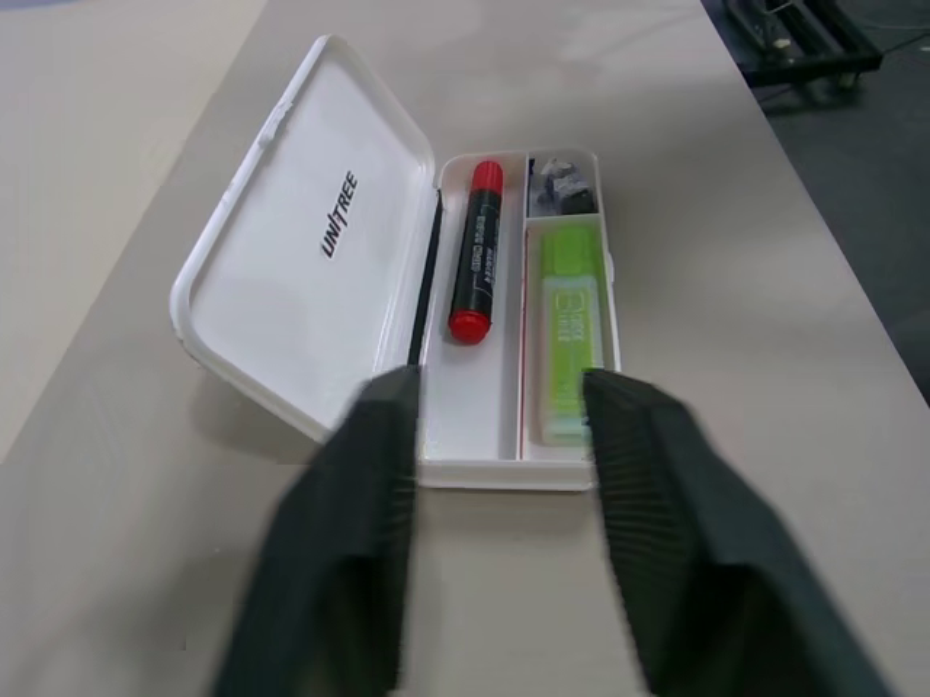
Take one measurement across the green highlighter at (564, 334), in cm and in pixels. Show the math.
True span ≈ 2.3 cm
Edges: (542, 334), (600, 334)
Span in the image = 600 - 542 = 58 px
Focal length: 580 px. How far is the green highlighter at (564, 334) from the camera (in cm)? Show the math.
Distance = focal length · true span / span in the image = 580 · 2.3 / 58 = 23.0 cm
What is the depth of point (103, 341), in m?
0.325
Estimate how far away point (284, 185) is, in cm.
20.0
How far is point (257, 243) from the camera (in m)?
0.185
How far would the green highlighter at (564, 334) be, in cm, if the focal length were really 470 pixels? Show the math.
Distance = focal length · true span / span in the image = 470 · 2.3 / 58 = 18.6 cm
